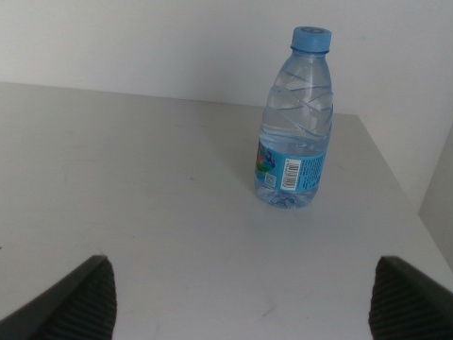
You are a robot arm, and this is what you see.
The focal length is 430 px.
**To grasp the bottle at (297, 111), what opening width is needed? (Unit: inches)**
2.5

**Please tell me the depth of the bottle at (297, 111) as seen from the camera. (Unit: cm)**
37.4

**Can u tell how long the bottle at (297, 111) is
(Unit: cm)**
16.6

